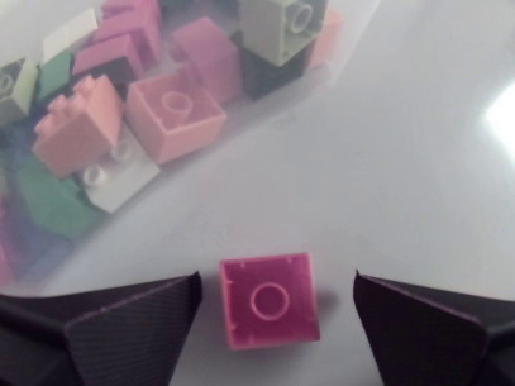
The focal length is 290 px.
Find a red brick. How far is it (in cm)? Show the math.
Location: (270, 298)
Endpoints: (223, 306), (315, 296)
Apparent size = sqrt((315 - 223)**2 + (306 - 296)**2) = 93 px
Actual size ~ 3.2 cm
Depth = focal length * actual size / apparent size = 290 * 3.2 / 93 = 10.0 cm
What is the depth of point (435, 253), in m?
0.12
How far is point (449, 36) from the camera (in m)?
0.17
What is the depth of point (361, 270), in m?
0.12
